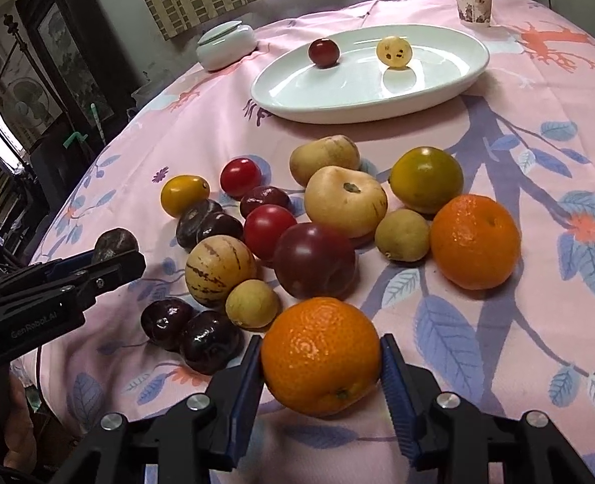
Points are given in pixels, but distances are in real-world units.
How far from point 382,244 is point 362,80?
0.232 m

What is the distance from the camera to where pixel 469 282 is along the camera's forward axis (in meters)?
0.119

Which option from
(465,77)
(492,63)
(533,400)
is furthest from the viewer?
(492,63)

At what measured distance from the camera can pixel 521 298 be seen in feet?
0.381

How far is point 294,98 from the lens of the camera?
0.314 m

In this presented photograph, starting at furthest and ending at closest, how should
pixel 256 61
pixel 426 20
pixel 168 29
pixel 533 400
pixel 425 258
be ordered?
pixel 168 29 → pixel 256 61 → pixel 426 20 → pixel 425 258 → pixel 533 400

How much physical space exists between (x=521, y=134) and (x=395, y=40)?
17.6 centimetres

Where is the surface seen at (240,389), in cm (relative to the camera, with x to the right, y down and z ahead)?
(-1.7, 4.2, 8.2)

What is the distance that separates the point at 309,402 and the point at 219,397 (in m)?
0.032

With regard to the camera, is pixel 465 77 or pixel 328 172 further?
pixel 465 77

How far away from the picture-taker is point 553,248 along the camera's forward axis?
121mm

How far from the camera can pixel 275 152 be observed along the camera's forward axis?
0.263 metres

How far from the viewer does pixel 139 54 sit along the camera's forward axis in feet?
4.385

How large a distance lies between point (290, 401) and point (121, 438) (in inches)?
2.30

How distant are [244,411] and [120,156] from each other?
51.4 centimetres

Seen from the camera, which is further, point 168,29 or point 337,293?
point 168,29

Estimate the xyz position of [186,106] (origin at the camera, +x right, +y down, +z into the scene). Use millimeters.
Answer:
(-195, -236, 475)

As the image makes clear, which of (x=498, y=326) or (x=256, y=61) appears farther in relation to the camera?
(x=256, y=61)

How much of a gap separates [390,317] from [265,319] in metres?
0.062

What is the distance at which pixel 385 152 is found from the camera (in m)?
0.217

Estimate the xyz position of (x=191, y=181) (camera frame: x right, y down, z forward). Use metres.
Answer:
(-0.086, -0.049, 0.237)

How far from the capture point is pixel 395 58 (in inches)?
10.91

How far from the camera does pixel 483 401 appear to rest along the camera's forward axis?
9.6 centimetres
